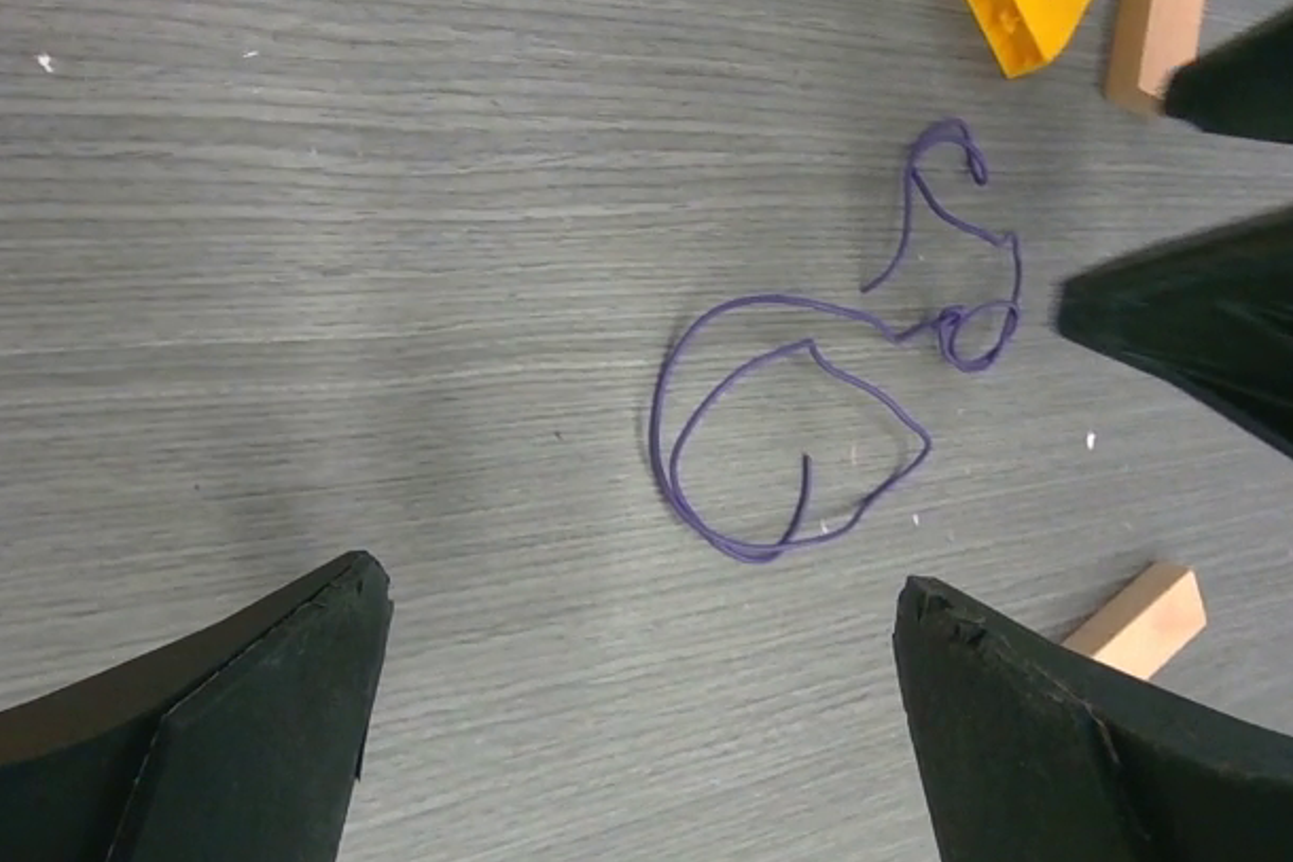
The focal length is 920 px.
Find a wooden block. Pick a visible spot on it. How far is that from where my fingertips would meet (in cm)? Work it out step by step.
Where the fingertips would meet: at (637, 587), depth ≈ 14.9 cm
Wooden block: at (1147, 621), depth ≈ 31.3 cm
Forward = object depth - fingertip depth = 31.3 - 14.9 = 16.4 cm
Right of the fingertips ≈ 17.2 cm
Down from the fingertips ≈ 3.2 cm
Distance = sqrt(forward^2 + right^2 + down^2) = sqrt(16.4^2 + 17.2^2 + 3.2^2) = 24.0 cm
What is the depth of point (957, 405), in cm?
28.3
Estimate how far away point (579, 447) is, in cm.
22.8
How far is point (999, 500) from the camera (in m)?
0.295
